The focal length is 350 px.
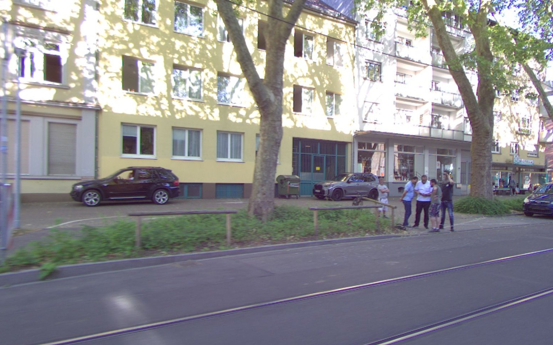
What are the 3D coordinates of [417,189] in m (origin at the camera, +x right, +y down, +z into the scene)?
(4.69, 0.55, 11.56)

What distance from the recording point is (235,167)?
2187 cm

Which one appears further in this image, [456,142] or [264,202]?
[456,142]

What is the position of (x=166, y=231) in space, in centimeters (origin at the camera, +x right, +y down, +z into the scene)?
(-241, 125, 781)

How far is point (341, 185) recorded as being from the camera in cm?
2193

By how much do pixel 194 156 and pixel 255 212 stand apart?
11110 millimetres

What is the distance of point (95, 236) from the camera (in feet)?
22.7

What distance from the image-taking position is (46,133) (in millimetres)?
17638

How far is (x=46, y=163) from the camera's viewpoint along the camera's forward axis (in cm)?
1759

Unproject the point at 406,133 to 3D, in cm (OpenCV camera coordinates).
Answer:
(995, -284, 2679)

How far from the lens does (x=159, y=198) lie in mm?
17013

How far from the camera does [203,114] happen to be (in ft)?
68.6

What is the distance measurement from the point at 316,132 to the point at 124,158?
1244 cm

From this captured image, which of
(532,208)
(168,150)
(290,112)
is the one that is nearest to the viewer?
(532,208)

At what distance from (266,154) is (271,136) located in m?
0.56

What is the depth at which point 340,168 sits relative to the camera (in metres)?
26.3

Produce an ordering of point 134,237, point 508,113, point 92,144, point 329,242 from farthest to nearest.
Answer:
point 508,113 → point 92,144 → point 329,242 → point 134,237

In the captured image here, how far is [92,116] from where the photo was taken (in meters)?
18.3

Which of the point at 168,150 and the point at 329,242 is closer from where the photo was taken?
the point at 329,242

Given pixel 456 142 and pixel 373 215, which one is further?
pixel 456 142

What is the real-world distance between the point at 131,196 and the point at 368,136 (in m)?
17.8

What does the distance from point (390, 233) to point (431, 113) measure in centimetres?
2608

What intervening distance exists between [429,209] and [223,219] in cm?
653
